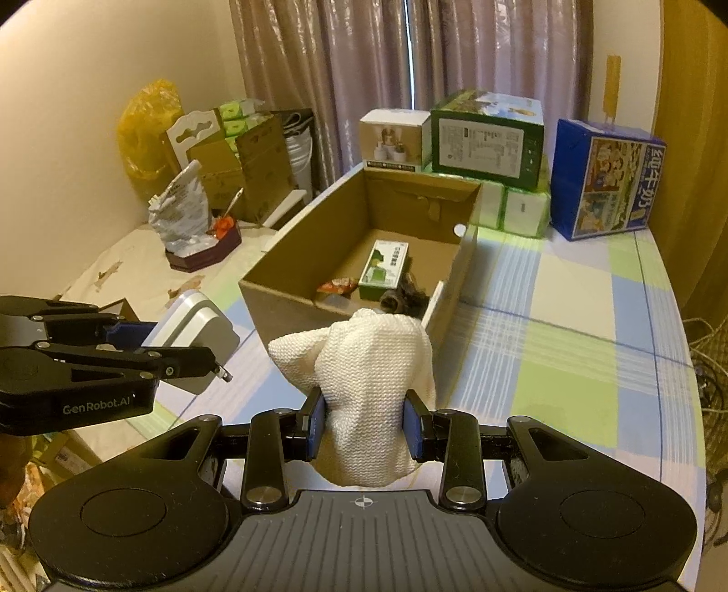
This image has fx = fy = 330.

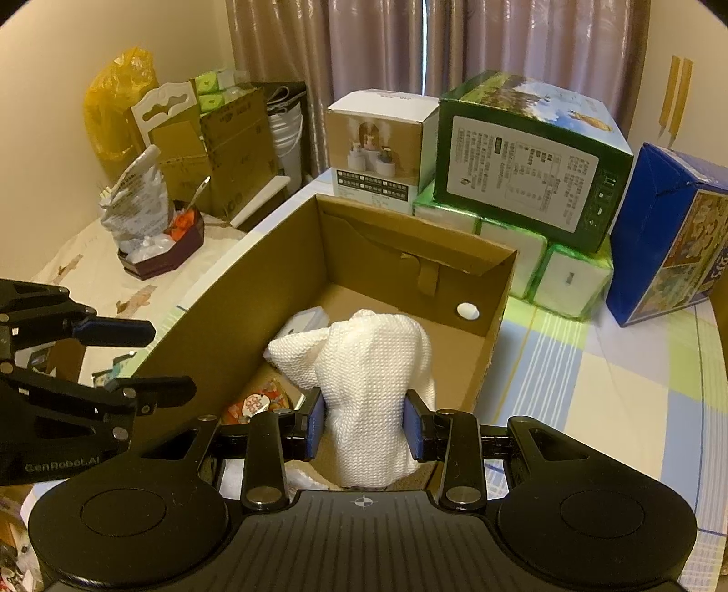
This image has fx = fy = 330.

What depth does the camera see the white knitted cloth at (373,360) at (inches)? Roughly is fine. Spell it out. Five inches.
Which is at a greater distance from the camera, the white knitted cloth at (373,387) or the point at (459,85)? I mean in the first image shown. The point at (459,85).
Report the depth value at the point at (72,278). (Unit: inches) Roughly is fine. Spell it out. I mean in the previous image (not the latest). Forty-six inches.
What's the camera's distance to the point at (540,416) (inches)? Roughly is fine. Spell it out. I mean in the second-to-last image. Fourteen inches.
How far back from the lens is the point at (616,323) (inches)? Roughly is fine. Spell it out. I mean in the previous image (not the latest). Seventeen inches.
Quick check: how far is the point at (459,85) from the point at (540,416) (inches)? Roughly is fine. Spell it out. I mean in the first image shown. Fifty-eight inches.
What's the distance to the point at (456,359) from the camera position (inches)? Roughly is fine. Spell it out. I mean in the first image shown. Seventeen inches.
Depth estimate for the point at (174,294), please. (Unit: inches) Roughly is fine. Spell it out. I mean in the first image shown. Forty inches.
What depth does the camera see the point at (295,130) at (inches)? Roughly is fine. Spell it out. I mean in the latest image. Fifty-one inches.
